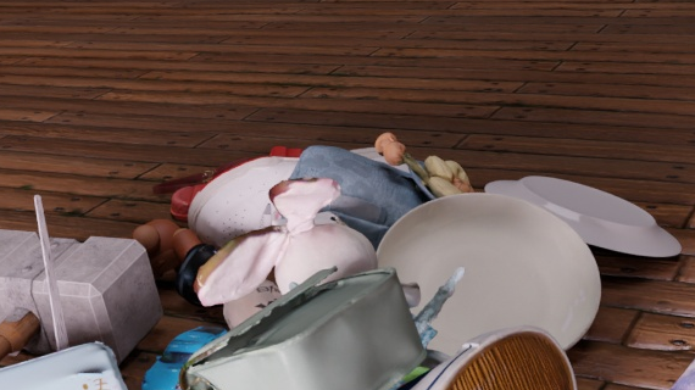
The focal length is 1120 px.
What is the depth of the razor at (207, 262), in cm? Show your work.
Opposite edges: (234, 237), (192, 306)
True span parallel to the image plane ≈ 7.1 cm
Apparent span = sqrt((234 - 192)^2 + (306 - 237)^2) = 81 px
Distance from the camera = focal length * true span / apparent span = 1120 * 7.1 / 81 = 98.2 cm
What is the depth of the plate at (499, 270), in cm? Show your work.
Opposite edges: (379, 264), (598, 265)
True span parallel to the image plane ≈ 17.7 cm
Apparent span = sqrt((598 - 379)^2 + (265 - 264)^2) = 219 px
Distance from the camera = focal length * true span / apparent span = 1120 * 17.7 / 219 = 90.5 cm
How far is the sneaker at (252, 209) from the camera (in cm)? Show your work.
Opposite edges: (191, 199), (433, 198)
True span parallel to the image plane ≈ 23.9 cm
Apparent span = sqrt((433 - 191)^2 + (199 - 198)^2) = 242 px
Distance from the camera = focal length * true span / apparent span = 1120 * 23.9 / 242 = 110.6 cm
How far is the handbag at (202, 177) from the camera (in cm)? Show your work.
Opposite edges: (157, 183), (251, 159)
True span parallel to the image plane ≈ 11.3 cm
Apparent span = sqrt((251 - 157)^2 + (183 - 159)^2) = 97 px
Distance from the camera = focal length * true span / apparent span = 1120 * 11.3 / 97 = 130.5 cm
